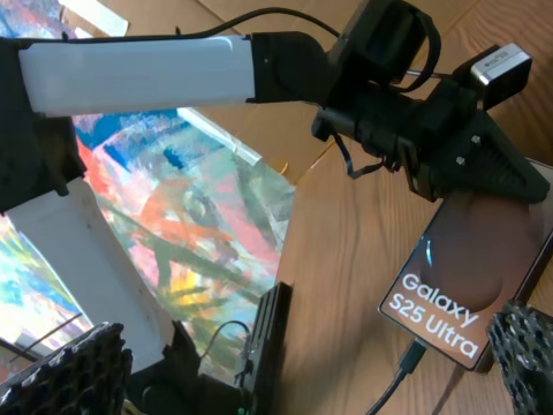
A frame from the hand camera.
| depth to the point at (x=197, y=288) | 1286 mm. |
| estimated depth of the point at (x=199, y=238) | 1135 mm. |
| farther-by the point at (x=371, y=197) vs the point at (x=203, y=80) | 243 mm. |
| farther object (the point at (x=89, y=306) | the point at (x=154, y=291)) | The point at (x=154, y=291). |
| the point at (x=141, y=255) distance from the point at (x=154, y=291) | 170 mm. |
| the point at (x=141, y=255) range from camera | 1241 mm. |
